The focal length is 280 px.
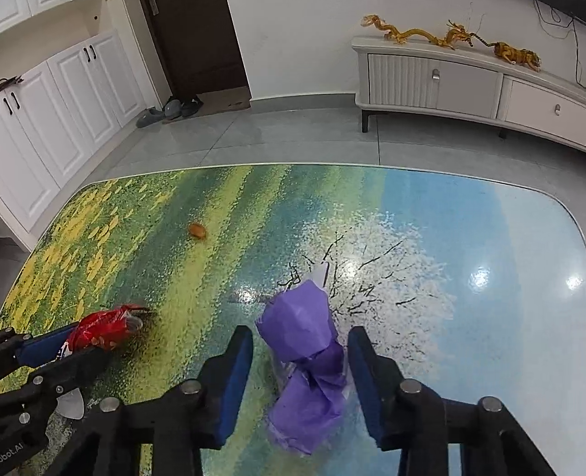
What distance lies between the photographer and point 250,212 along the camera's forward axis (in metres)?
0.202

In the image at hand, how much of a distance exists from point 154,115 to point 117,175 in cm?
75.4

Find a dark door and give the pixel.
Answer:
(195, 13)

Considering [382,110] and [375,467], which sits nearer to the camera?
[375,467]

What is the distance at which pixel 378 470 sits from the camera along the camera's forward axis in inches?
3.29

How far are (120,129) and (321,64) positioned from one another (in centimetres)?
157.4

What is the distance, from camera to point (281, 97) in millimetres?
1426

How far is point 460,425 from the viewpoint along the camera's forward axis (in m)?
0.055

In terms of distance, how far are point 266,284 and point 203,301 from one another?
0.129ft

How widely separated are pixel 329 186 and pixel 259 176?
6.1 cm

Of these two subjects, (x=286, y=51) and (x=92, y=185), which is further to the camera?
(x=286, y=51)

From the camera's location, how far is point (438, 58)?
0.821 metres

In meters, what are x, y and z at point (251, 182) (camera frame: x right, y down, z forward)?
(-0.034, -0.046, 0.227)

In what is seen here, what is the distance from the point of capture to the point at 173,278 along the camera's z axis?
174 mm

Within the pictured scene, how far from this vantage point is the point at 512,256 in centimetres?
13.8

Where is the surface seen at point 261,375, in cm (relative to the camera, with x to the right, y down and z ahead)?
(-1.5, 6.6, 12.3)

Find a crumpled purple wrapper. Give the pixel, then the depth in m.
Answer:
[305, 356], 0.098 m

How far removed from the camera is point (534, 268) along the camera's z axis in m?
0.129

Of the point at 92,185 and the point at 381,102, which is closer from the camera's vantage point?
the point at 92,185
